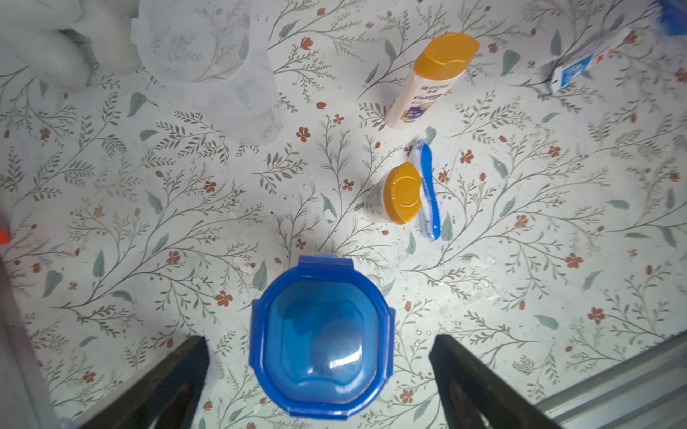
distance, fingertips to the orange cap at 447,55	20.1 cm
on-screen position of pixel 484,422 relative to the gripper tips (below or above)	below
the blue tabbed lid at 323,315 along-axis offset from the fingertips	3.6 cm
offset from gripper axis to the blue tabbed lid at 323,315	0.2 cm to the left, then 2.3 cm down
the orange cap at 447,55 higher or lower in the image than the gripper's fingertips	higher
